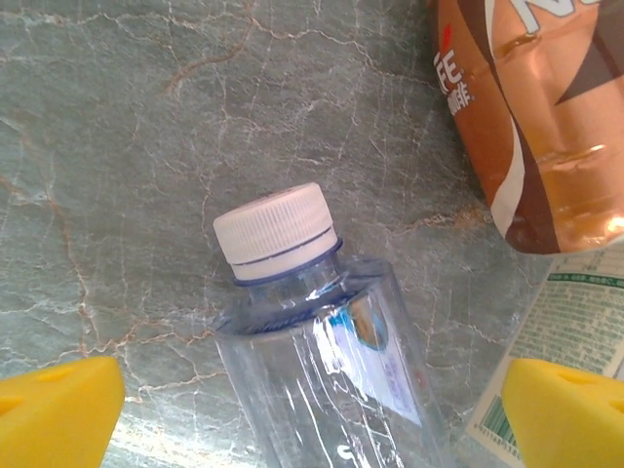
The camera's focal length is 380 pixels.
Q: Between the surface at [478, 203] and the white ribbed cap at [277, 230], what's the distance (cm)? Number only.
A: 10.3
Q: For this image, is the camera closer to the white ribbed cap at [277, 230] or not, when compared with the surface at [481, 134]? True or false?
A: true
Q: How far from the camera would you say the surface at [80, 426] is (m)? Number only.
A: 0.079
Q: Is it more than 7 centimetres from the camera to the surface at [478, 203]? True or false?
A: true
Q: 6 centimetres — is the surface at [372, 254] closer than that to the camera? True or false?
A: false
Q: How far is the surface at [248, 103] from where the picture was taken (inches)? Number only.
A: 5.2
